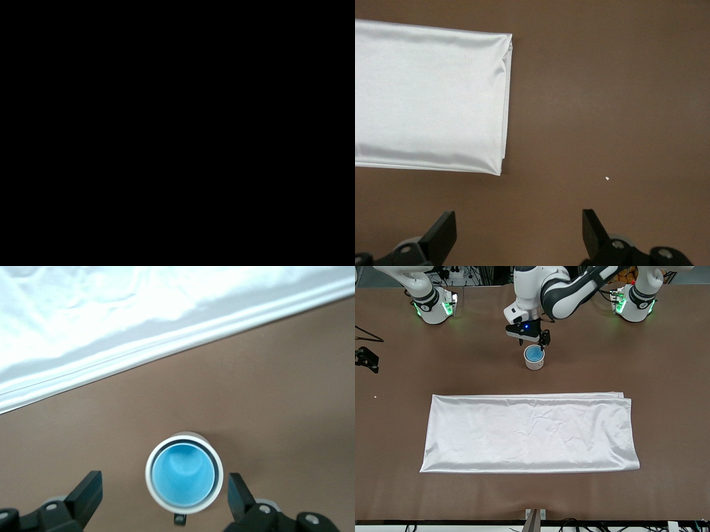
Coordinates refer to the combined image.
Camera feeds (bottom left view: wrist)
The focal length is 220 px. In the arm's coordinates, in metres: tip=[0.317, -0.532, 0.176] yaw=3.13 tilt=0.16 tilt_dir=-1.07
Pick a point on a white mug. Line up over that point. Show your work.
White mug: pixel (153, 487)
Going straight down, the gripper lands at: (181, 446)
Error right in the image ≈ -0.030 m
Error up in the image ≈ -0.038 m
Image right, in the arm's axes = (cos(yaw), sin(yaw)) = (cos(3.13), sin(3.13)) = (-1.000, 0.012)
Image up, in the arm's axes = (-sin(yaw), cos(yaw)) = (-0.012, -1.000)
Move = error right · image right + error up · image up = -0.030 · (-1.000, 0.012) + (-0.038) · (-0.012, -1.000) = (0.030, 0.038) m
New position = tip + move = (0.317, -0.532) + (0.030, 0.038) = (0.347, -0.494) m
Distance to move = √(0.030² + 0.038²) = 0.048 m
Lined up before moving (within 0.02 m)? 0.048 ≥ 0.02, so no
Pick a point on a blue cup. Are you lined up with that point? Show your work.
Blue cup: pixel (183, 478)
Going straight down, the gripper lands at: (181, 446)
Error right in the image ≈ 0.003 m
Error up in the image ≈ -0.046 m
Image right, in the arm's axes = (cos(yaw), sin(yaw)) = (cos(3.13), sin(3.13)) = (-1.000, 0.012)
Image up, in the arm's axes = (-sin(yaw), cos(yaw)) = (-0.012, -1.000)
Move = error right · image right + error up · image up = 0.003 · (-1.000, 0.012) + (-0.046) · (-0.012, -1.000) = (-0.002, 0.046) m
New position = tip + move = (0.317, -0.532) + (-0.002, 0.046) = (0.315, -0.486) m
Distance to move = √((-0.002)² + 0.046²) = 0.046 m
Lined up (within 0.02 m)? 0.046 ≥ 0.02, so no
